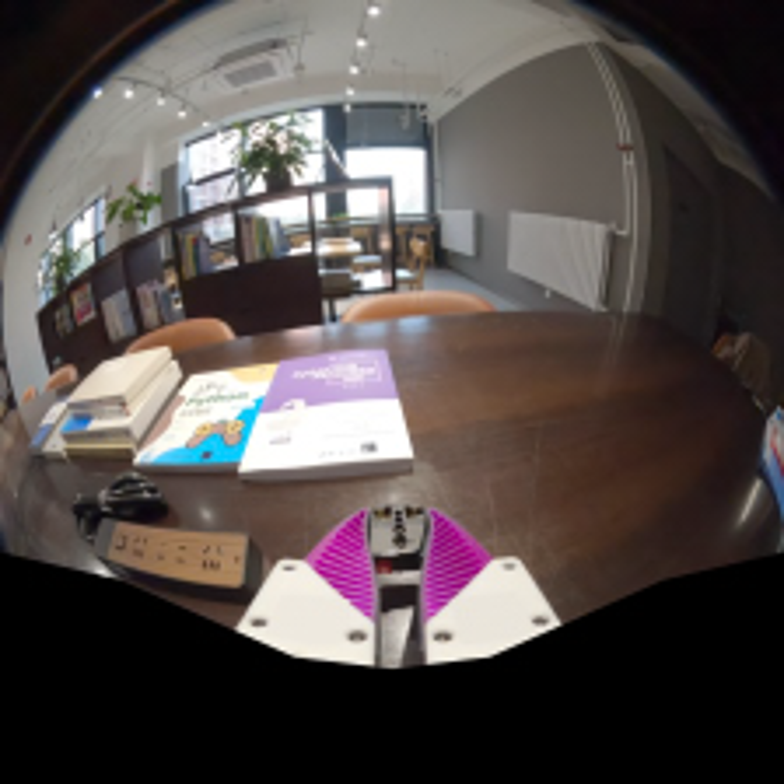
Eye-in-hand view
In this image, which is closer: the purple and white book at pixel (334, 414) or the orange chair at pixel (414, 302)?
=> the purple and white book
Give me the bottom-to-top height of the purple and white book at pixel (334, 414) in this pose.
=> 18 mm
